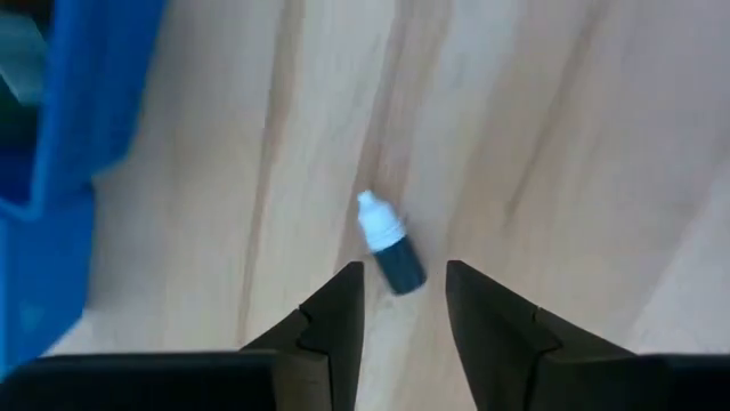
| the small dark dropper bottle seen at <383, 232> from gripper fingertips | 5.4 cm |
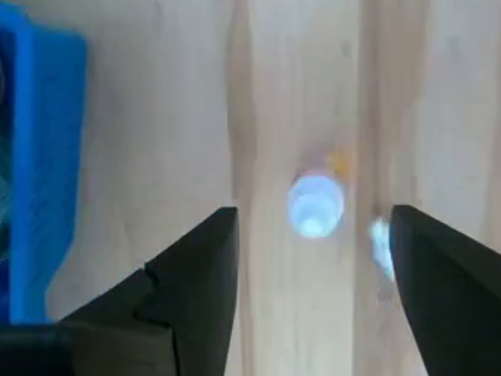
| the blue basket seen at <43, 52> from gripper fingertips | 9.3 cm |
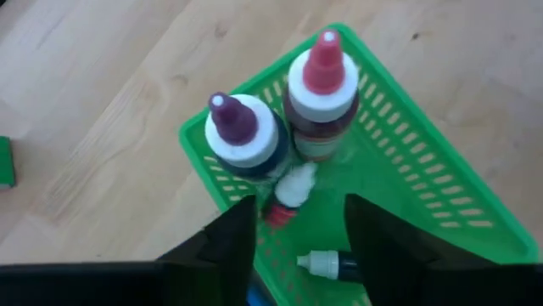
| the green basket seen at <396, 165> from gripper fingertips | 9.8 cm |
